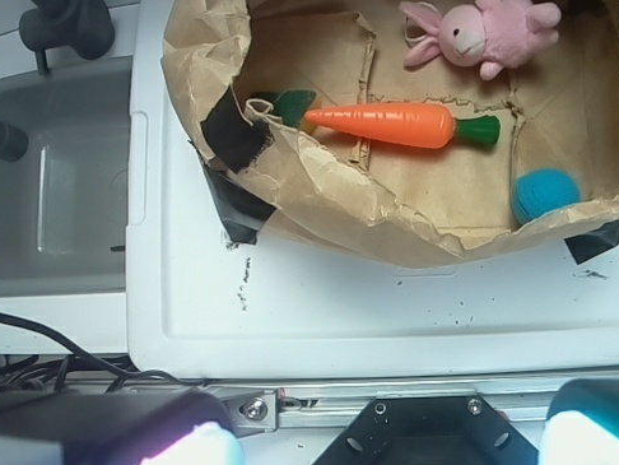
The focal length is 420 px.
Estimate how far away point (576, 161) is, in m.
0.287
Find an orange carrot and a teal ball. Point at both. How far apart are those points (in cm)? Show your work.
Orange carrot: pixel (398, 125), depth ≈ 26.8 cm
Teal ball: pixel (545, 193), depth ≈ 24.7 cm
Gap across the image ≈ 9.9 cm
Depth gap = 26.8 - 24.7 = 2.1 cm
Total distance = √(gap across the image² + depth gap²) = √(9.9² + 2.1²) = 10.1 cm
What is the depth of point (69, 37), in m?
0.289
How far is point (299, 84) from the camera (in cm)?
29.1
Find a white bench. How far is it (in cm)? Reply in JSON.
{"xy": [418, 310], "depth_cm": 28.3}
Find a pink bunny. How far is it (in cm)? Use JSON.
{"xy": [485, 32], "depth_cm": 26.1}
